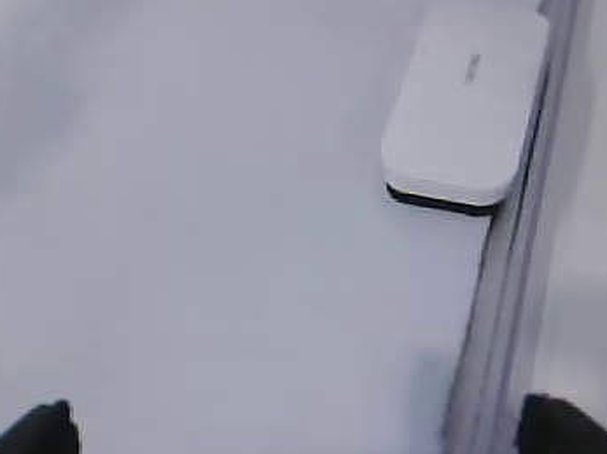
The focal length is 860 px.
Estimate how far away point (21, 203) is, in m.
0.427
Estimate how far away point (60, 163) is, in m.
0.443
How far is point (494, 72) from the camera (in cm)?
41.2
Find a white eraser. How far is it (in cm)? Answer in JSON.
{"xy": [455, 138], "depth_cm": 39.1}
